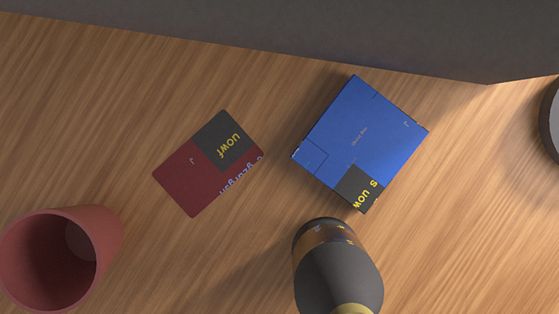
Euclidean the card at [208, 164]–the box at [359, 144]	13 centimeters
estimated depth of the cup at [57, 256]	55 centimeters
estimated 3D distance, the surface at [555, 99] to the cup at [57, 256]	43 centimeters
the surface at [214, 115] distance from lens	57 centimeters
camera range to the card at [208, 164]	57 centimeters
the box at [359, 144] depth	54 centimeters
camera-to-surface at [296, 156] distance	54 centimeters
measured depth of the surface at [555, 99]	54 centimeters
